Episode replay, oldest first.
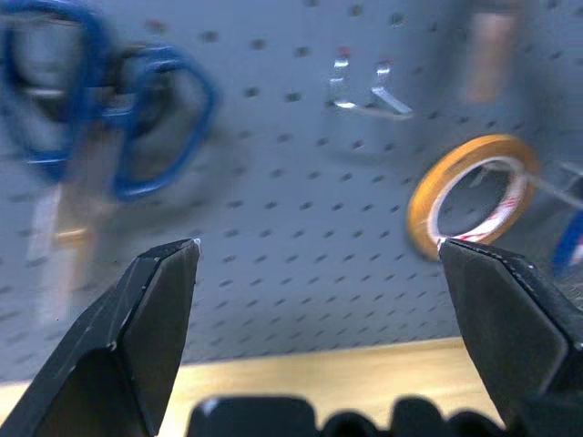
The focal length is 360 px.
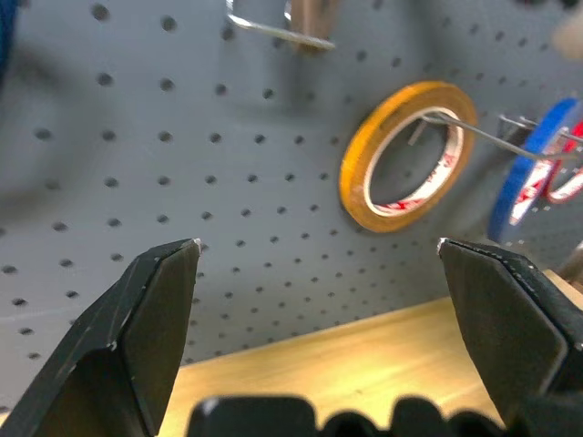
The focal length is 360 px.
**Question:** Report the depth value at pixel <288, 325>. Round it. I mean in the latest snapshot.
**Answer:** 32 cm

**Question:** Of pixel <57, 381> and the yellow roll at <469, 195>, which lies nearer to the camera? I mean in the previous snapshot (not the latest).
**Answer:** pixel <57, 381>

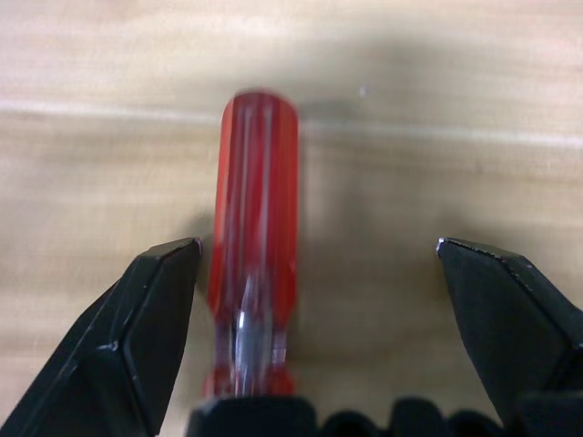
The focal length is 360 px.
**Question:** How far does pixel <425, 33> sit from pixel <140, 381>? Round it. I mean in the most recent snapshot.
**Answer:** 14 cm

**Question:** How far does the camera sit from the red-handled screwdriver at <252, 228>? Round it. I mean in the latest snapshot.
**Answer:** 9 cm

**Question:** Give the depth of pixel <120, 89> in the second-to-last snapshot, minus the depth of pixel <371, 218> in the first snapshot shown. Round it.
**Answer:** -12 cm

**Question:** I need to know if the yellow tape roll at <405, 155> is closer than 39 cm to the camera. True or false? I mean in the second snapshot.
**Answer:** true

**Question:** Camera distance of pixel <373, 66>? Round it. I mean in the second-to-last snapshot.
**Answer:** 20 cm

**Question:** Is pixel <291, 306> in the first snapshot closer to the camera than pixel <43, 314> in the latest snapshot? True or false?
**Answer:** false

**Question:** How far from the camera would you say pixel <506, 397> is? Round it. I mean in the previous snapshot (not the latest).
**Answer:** 8 cm

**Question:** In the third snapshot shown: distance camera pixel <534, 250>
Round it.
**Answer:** 11 cm

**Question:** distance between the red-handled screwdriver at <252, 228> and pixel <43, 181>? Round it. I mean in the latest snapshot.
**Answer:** 7 cm

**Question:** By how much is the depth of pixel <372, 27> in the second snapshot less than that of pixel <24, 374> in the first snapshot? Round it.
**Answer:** 10 cm

